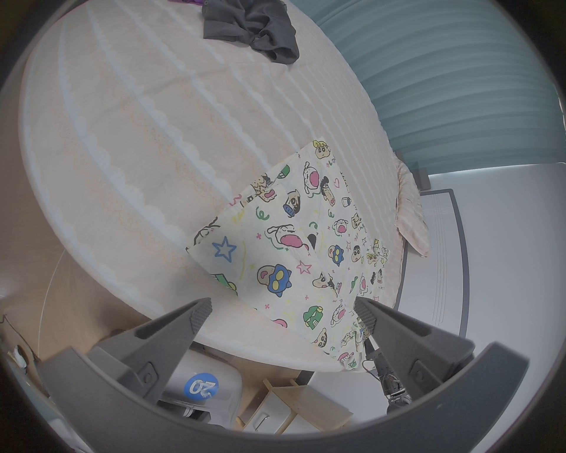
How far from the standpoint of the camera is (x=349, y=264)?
0.35 m

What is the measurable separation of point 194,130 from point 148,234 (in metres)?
0.13

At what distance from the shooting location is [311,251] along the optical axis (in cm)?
21.5

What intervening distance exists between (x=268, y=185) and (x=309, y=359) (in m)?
0.34

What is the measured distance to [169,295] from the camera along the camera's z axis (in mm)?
126

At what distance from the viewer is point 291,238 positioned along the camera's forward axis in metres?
0.20

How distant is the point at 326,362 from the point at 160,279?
39.3 cm

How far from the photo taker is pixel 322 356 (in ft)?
0.89

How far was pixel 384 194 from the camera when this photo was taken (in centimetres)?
61.7

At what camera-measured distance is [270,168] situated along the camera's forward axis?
0.22m

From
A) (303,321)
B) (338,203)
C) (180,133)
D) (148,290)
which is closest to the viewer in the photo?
(148,290)

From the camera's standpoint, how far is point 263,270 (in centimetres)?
18.7

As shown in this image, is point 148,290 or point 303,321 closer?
point 148,290

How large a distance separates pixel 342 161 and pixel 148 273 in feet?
1.43

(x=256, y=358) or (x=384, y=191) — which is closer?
(x=256, y=358)

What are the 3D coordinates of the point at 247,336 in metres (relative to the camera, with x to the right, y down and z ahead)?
(-0.047, 0.150, 0.178)

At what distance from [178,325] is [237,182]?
165 mm

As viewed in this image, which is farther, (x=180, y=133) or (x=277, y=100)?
(x=277, y=100)

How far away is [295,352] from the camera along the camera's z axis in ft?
0.74

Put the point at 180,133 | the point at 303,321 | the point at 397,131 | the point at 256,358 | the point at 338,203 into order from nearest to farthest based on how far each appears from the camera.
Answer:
the point at 180,133, the point at 256,358, the point at 303,321, the point at 338,203, the point at 397,131

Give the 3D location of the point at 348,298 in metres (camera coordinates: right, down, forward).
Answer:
(0.163, 0.177, 0.339)

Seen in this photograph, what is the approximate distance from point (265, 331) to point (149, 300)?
6.16 inches

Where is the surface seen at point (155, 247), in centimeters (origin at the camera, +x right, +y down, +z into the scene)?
(-12.4, 2.1, 12.2)
